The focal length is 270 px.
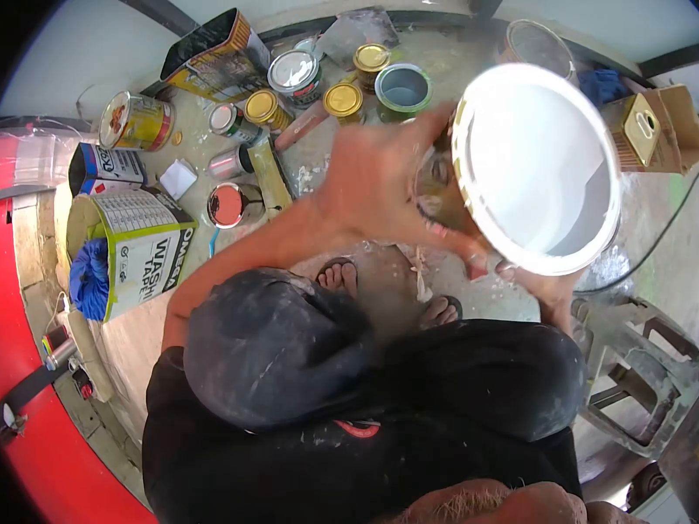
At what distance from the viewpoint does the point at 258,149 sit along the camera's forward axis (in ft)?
1.896

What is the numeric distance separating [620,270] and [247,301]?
101.0 cm

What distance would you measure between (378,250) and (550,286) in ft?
1.374

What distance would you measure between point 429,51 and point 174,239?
753mm

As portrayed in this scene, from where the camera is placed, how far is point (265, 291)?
0.646ft

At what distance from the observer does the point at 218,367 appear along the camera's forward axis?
0.509ft

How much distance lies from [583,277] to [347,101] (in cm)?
77.8

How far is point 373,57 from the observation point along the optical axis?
1.313 feet

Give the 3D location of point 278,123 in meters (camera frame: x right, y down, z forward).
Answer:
(-0.154, -0.291, 0.502)

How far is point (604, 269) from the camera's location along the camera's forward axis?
54.7cm

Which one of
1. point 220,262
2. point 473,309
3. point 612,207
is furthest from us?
point 473,309

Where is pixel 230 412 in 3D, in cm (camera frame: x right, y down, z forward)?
(-8.8, 10.5, 15.6)

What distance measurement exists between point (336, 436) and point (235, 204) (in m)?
0.478

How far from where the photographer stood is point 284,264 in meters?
0.247

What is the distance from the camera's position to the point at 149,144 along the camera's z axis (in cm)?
55.7

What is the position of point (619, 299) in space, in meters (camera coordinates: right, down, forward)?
(0.914, 0.117, 0.559)

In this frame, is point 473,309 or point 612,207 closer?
point 612,207

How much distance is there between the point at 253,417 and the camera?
0.160 metres

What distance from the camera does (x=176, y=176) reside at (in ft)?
1.929

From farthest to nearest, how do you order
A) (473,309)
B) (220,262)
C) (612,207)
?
(473,309) → (220,262) → (612,207)

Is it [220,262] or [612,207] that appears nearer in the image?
[612,207]

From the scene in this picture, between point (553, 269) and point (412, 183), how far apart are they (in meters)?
0.121
